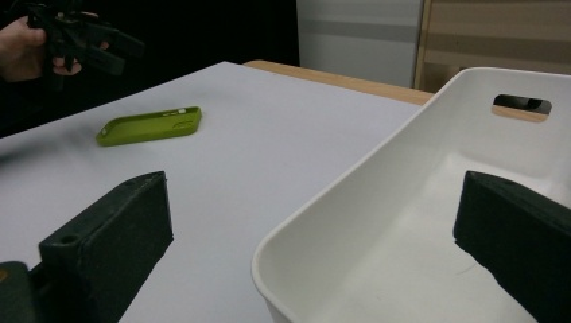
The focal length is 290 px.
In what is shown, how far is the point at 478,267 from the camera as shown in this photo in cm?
20.6

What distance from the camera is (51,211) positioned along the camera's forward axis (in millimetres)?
317

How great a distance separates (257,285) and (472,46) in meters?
1.493

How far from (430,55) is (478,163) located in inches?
50.99

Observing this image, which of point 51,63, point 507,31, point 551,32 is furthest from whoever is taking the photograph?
point 507,31

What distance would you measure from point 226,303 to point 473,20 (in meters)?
1.454

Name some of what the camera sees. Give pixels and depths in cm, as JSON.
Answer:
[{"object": "white bin", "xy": [377, 202], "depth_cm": 20.8}]

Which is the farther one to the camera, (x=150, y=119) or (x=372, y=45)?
(x=372, y=45)

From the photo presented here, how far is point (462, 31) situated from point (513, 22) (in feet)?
0.573

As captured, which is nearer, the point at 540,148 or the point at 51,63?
the point at 540,148

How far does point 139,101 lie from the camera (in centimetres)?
56.9

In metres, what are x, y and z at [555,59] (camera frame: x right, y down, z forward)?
(1.001, -0.378, 1.073)

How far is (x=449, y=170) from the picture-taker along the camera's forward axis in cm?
29.3

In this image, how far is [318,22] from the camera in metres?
1.667

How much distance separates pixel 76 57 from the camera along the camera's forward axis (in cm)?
36.0

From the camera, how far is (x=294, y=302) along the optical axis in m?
0.165

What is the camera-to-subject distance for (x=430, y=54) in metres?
1.375

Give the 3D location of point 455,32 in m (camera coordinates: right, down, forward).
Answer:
(0.745, -0.561, 1.258)
